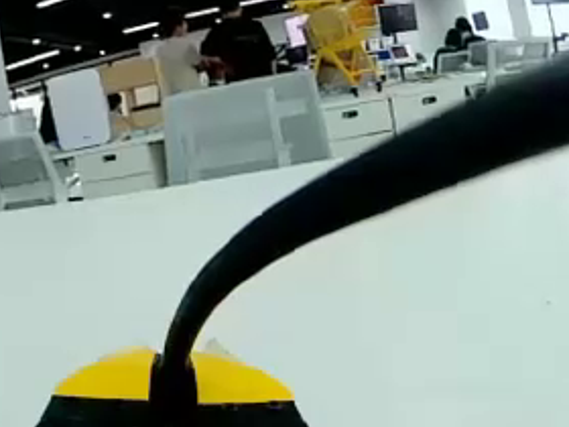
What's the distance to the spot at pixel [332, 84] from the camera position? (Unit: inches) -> 92.9 in
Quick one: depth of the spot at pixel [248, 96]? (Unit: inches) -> 45.4 in
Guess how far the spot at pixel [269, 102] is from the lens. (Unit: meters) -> 1.155 m
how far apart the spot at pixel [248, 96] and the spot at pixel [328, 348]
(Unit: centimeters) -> 101.4 cm
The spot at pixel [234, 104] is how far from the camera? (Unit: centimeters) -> 115.6 cm
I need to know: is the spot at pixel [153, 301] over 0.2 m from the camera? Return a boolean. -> true
